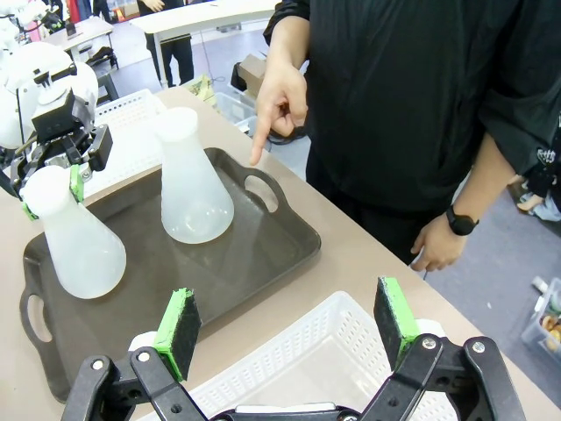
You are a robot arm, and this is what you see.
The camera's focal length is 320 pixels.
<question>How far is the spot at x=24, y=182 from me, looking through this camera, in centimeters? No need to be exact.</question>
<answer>Approx. 27 cm.</answer>
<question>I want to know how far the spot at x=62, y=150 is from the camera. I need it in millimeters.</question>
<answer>Approx. 295 mm.</answer>
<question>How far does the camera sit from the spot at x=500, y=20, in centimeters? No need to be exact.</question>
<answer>Approx. 26 cm.</answer>
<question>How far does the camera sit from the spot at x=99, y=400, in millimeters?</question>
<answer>Approx. 73 mm.</answer>
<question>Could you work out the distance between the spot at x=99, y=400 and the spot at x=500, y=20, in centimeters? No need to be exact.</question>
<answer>Approx. 46 cm.</answer>
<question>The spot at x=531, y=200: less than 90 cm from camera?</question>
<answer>No.</answer>
